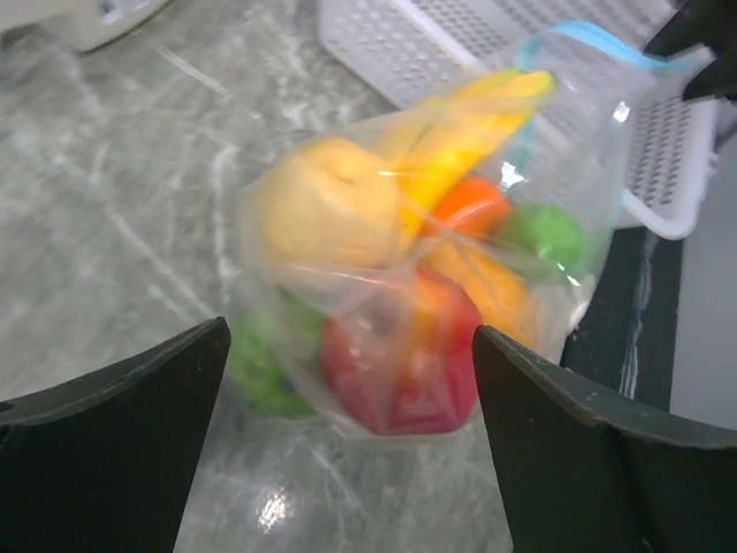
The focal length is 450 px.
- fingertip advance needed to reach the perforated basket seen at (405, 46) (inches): 9
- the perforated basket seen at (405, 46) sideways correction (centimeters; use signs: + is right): 3
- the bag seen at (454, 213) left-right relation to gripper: right
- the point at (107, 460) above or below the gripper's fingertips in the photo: below
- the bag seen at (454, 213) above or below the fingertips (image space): above
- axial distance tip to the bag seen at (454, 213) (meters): 0.09
